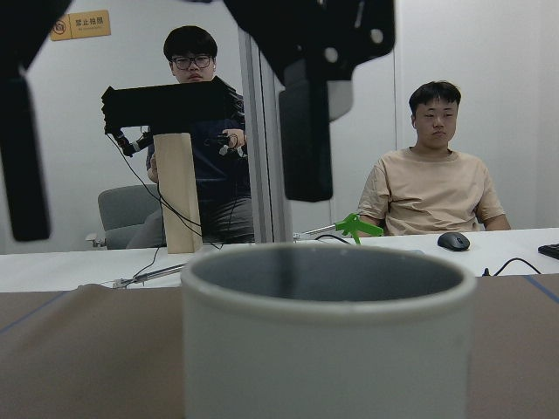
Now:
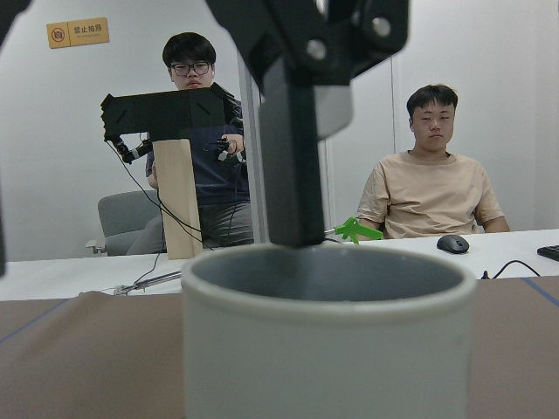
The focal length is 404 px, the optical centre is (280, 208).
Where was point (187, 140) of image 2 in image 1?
[188, 134]
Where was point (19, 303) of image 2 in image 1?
[18, 295]
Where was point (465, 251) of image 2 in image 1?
[466, 249]
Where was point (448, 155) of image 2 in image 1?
[450, 153]
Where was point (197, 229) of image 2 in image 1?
[197, 223]
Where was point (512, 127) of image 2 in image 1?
[514, 125]
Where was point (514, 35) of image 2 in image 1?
[517, 32]
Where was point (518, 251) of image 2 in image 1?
[519, 249]
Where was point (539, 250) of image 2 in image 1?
[540, 249]
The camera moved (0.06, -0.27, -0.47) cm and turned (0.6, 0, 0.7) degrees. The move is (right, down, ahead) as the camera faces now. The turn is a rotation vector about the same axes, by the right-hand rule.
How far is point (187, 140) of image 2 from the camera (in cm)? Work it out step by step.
Same point in image 1: (188, 134)
Lens distortion: small
Without the rotation = (188, 134) rotated by (-0.6, 0, -0.7) degrees = (187, 139)
Shift in y = 139 - 140 = -1 px, too small to triangulate
Estimated depth ≈ 133.8 cm
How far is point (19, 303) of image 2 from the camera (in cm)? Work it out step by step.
Same point in image 1: (18, 295)
Lens distortion: small
Without the rotation = (18, 295) rotated by (-0.6, 0, -0.7) degrees = (18, 303)
Shift in x = 18 - 19 = -1 px, too small to triangulate
Estimated depth ≈ 74.5 cm
